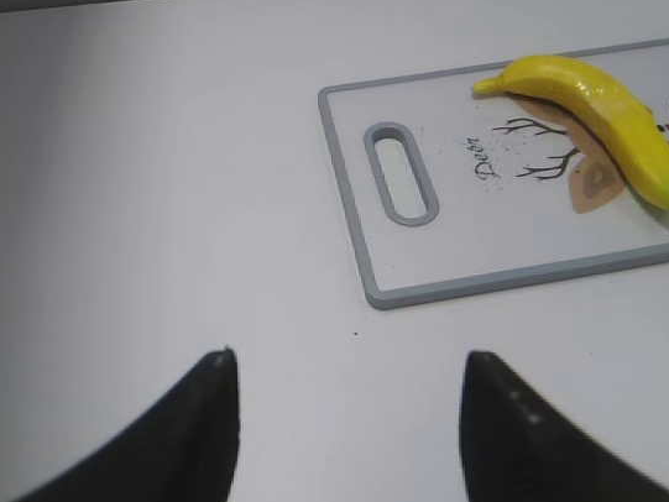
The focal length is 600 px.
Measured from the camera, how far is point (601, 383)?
35.6cm

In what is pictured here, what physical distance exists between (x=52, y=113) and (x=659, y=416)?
1.675ft

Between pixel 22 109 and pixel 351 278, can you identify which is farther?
pixel 22 109

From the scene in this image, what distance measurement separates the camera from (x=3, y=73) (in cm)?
56.8

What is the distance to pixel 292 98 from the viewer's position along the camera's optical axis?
52.9 cm

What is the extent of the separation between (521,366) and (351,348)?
10.2 centimetres

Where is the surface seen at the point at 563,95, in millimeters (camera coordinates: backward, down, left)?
(-482, -124, -182)

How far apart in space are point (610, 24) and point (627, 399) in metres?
0.39

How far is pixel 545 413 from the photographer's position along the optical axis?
0.307 feet

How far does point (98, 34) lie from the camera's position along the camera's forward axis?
605 mm

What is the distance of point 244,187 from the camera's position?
465 mm

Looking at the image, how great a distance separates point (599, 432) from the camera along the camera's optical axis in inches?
13.35

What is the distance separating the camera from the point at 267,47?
1.898 ft

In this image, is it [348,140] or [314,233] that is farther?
[348,140]

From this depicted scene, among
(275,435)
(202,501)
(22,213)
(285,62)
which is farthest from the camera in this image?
(285,62)

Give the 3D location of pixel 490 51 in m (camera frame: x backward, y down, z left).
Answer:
(-0.558, -0.185, -0.144)

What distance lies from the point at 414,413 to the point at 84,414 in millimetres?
190

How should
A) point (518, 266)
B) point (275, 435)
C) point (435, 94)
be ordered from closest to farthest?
1. point (275, 435)
2. point (518, 266)
3. point (435, 94)

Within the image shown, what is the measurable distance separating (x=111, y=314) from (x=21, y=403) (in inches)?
2.81

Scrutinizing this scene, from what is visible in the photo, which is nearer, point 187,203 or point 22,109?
point 187,203

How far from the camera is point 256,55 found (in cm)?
57.1

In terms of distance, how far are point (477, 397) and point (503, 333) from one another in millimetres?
286

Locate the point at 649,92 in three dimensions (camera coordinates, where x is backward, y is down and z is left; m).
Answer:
(-0.507, -0.133, -0.264)
